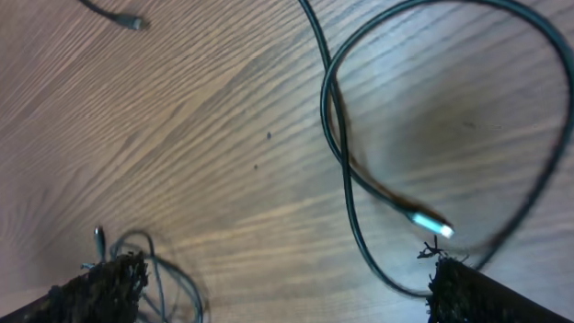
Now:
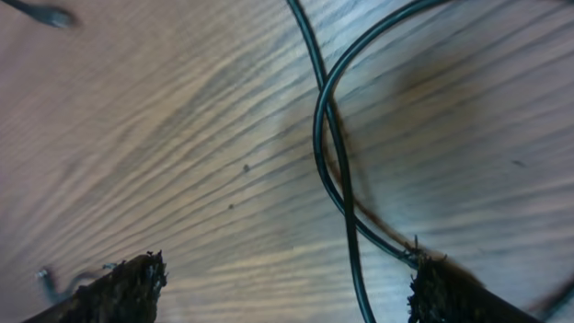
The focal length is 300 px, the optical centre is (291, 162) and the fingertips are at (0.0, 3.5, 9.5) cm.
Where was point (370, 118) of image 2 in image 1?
[362, 92]
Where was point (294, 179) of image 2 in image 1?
[306, 142]
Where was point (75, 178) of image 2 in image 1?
[132, 148]
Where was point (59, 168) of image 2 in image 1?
[120, 140]
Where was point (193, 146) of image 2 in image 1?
[229, 119]
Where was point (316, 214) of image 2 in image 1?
[322, 170]
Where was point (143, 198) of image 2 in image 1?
[186, 163]
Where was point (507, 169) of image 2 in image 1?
[461, 129]
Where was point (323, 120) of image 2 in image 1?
[328, 94]
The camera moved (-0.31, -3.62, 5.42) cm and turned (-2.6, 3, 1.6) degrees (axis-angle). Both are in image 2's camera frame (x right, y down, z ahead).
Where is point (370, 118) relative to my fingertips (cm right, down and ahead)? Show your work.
Same point in image 1: (362, 92)
Lens distortion: small
Without the rotation = (362, 92) rotated by (2.6, -3, -1.6) degrees = (344, 77)
Disparity in y = 77 - 118 = -41 px
Pixels from centre = 77 - 162 = -85 px
Depth = (focal length · move down - pixels from centre · move ahead) / disparity = (300 · (-3.62) - (-85) · 5.42) / (-41) = (-1086 - (-460.7)) / (-41) = -625.3 / (-41) = 15.3 cm
Right of the camera = (x - centre x) · depth / focal length = (370 - 291) · 15.3 / 300 = 4.0 cm
Down from the camera = (y - centre y) · depth / focal length = (118 - 162) · 15.3 / 300 = -2.2 cm
Offset = (right, down, depth) - fingertips = (4.0, -2.2, 15.3) - (0.0, 3.5, 9.5) = (4.0, -5.7, 5.8) cm
Between the fingers? no
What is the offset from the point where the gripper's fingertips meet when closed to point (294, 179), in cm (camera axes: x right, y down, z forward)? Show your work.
Same point in image 1: (306, 142)
Lens distortion: small
Without the rotation = (306, 142) rotated by (2.6, -3, -1.6) degrees = (290, 128)
Disparity in y = 128 - 179 = -51 px
Pixels from centre = 128 - 162 = -34 px
Depth = (focal length · move down - pixels from centre · move ahead) / disparity = (300 · (-3.62) - (-34) · 5.42) / (-51) = (-1086 - (-184.28)) / (-51) = -901.72 / (-51) = 17.7 cm
Right of the camera = (x - centre x) · depth / focal length = (294 - 291) · 17.7 / 300 = 0.2 cm
Down from the camera = (y - centre y) · depth / focal length = (179 - 162) · 17.7 / 300 = 1.0 cm
Offset = (right, down, depth) - fingertips = (0.2, 1.0, 17.7) - (0.0, 3.5, 9.5) = (0.2, -2.5, 8.2) cm
Between the fingers? no
